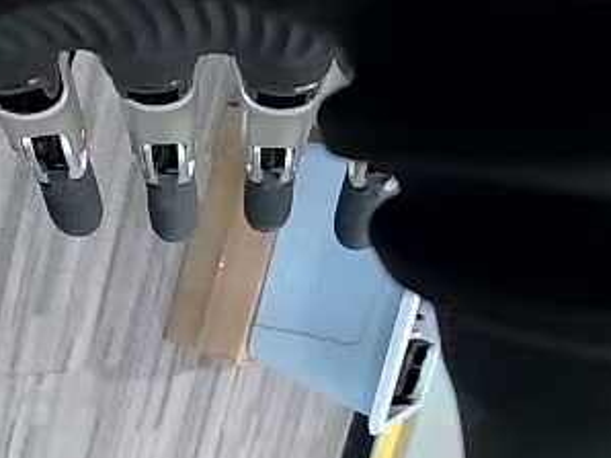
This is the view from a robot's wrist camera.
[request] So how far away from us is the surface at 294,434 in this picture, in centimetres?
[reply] 160.0 centimeters
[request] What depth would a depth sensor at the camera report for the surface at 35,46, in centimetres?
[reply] 10.1 centimeters
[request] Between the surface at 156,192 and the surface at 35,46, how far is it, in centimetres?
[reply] 9.2 centimeters
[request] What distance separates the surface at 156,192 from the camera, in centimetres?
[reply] 19.1 centimeters
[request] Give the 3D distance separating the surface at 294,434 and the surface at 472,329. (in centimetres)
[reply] 161.9 centimeters
